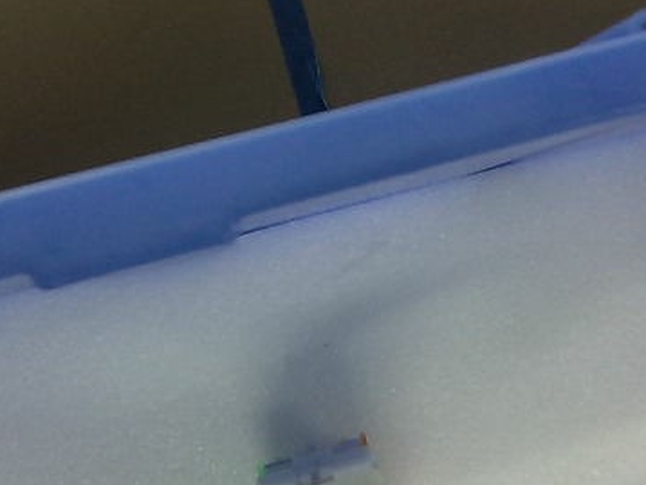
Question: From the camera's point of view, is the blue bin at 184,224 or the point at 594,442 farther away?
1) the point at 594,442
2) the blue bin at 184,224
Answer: 1

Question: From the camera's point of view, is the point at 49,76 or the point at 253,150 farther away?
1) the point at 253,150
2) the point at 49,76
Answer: 2

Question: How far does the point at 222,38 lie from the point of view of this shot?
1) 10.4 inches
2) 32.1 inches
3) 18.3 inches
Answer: 1

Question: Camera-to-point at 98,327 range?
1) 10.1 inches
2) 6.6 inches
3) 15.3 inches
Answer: 1

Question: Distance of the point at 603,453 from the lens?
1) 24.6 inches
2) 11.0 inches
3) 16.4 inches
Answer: 2

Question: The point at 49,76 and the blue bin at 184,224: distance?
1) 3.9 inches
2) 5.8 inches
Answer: 2

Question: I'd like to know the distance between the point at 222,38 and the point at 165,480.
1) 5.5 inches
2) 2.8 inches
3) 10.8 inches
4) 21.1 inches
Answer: 1

